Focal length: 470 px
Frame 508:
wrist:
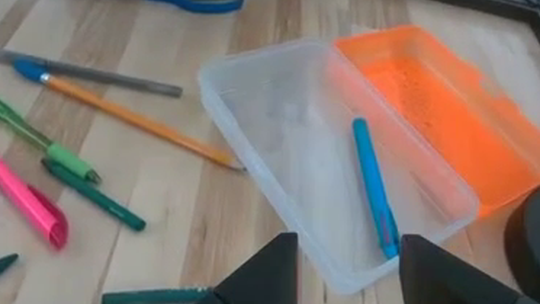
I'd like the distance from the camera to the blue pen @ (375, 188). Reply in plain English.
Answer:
The blue pen @ (375, 188) sits about 355 mm away.
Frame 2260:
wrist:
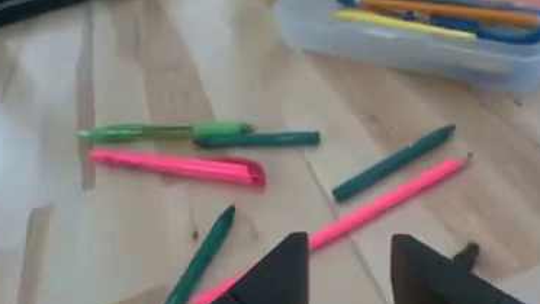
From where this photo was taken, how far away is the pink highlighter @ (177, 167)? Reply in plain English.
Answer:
Close to 303 mm.
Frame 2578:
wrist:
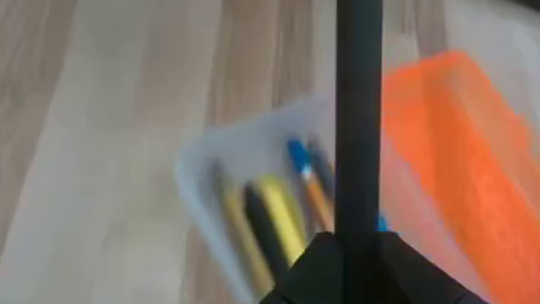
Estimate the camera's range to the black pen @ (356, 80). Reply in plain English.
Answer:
Roughly 95 mm from the viewpoint.
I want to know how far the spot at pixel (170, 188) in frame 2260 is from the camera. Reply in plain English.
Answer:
About 301 mm from the camera.
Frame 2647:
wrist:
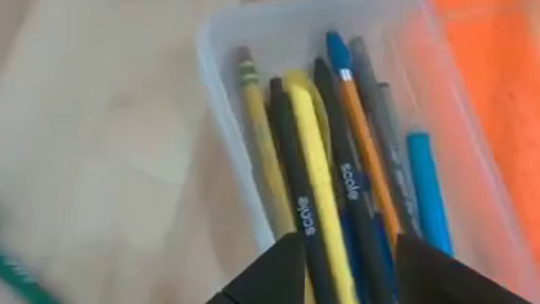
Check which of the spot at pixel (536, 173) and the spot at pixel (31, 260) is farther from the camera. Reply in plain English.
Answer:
The spot at pixel (536, 173) is farther.
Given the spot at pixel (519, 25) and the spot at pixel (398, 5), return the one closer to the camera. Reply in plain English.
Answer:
That would be the spot at pixel (398, 5).
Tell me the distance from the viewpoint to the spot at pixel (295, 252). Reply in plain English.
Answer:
Its depth is about 93 mm.
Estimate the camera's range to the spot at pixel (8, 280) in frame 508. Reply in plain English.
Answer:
Around 278 mm.
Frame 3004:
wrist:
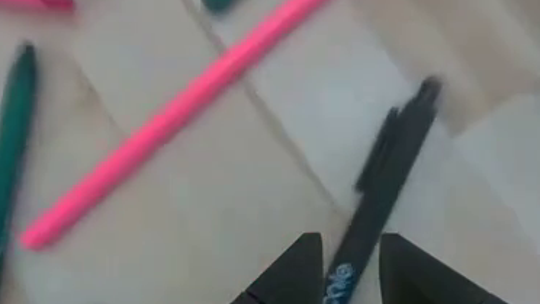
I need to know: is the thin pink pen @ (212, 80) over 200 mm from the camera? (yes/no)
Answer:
no
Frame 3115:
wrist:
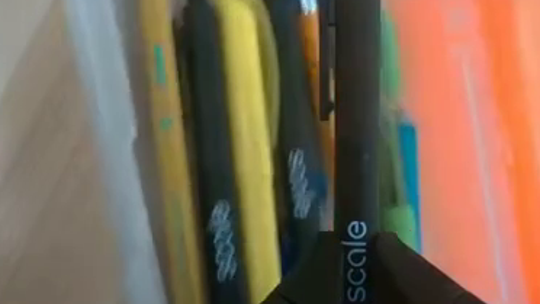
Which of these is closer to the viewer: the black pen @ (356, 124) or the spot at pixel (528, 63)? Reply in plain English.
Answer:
Going with the black pen @ (356, 124).
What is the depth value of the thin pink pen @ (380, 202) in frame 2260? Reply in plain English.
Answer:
About 246 mm.
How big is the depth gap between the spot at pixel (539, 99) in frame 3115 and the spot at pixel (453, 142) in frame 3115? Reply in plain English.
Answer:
Approximately 89 mm.
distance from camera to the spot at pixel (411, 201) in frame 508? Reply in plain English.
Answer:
It's about 370 mm away.
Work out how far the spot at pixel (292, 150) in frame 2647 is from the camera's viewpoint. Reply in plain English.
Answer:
About 233 mm from the camera.
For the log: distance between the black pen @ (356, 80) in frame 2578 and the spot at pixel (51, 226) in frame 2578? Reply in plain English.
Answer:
207 mm
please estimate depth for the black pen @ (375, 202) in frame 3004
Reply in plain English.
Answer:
The black pen @ (375, 202) in frame 3004 sits about 141 mm away.
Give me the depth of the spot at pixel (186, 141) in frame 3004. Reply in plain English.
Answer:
I'd say 154 mm.
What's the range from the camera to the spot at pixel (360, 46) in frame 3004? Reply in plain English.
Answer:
I'd estimate 156 mm.
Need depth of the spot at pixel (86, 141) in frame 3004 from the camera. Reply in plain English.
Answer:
I'd estimate 156 mm.
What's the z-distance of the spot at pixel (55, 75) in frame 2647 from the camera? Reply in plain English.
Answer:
That's 218 mm.
